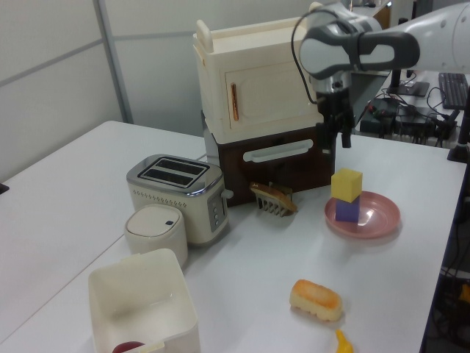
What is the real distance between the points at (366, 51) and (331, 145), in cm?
29.5
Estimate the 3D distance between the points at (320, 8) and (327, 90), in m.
0.176
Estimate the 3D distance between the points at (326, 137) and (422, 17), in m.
0.345
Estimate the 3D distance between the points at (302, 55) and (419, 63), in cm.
23.1
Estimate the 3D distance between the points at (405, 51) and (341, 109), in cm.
29.7
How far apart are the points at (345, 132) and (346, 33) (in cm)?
31.1
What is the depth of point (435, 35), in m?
0.697
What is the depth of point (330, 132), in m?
1.046
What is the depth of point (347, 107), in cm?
102.0
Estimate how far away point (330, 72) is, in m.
0.855
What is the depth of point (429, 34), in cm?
70.2
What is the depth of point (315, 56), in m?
0.848
